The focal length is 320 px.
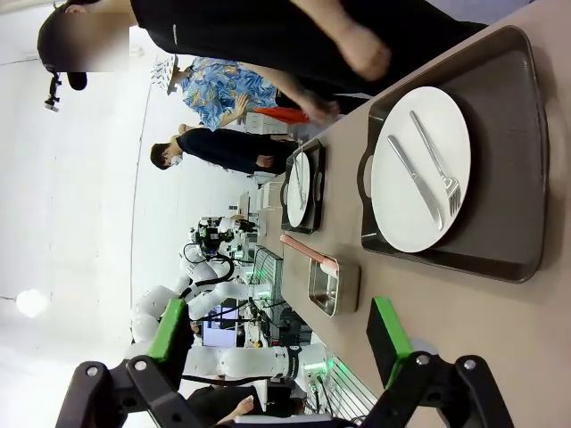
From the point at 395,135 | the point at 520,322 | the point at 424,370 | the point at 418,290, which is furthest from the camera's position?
the point at 395,135

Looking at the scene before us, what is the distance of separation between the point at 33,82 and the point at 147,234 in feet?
9.49

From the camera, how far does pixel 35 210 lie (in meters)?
3.42

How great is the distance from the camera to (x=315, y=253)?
71.9 cm

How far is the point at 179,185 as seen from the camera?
403.6 centimetres

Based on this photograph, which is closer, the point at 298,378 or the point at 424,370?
the point at 424,370

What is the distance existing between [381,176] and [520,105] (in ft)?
0.99

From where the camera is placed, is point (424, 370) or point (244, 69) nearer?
point (424, 370)

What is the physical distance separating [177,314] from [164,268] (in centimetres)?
425.1

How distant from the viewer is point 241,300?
2.23 m

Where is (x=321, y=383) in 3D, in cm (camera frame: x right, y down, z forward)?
(12.5, 59.5, 106.7)

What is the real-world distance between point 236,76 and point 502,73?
1823 millimetres

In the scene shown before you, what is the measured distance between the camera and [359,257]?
26.52 inches

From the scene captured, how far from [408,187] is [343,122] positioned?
0.38 meters

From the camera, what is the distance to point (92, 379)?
0.254ft

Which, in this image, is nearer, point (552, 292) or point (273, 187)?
point (552, 292)

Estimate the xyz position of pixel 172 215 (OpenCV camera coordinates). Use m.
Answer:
(-1.485, -0.058, 4.031)

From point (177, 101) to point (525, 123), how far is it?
14.173 ft

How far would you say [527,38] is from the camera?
24.3 cm

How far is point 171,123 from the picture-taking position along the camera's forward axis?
12.957 ft

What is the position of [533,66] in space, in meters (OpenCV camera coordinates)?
(0.264, -0.165, 0.246)

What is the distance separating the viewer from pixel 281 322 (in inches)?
89.21

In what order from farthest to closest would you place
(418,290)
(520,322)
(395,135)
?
1. (395,135)
2. (418,290)
3. (520,322)
